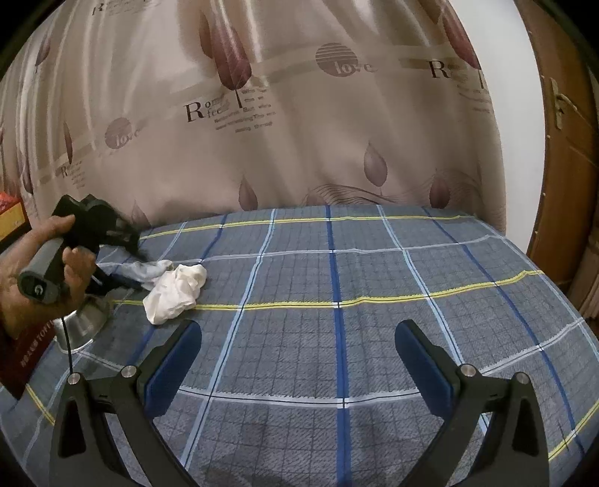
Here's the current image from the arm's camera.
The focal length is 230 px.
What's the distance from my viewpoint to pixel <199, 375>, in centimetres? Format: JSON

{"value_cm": 16.7}

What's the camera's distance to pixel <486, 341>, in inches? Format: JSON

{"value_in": 5.9}

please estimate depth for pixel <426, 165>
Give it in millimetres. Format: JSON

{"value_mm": 401}

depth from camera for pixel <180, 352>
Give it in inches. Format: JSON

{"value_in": 3.2}

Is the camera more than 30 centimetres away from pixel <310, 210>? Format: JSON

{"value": true}

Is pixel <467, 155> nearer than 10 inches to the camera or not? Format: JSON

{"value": false}

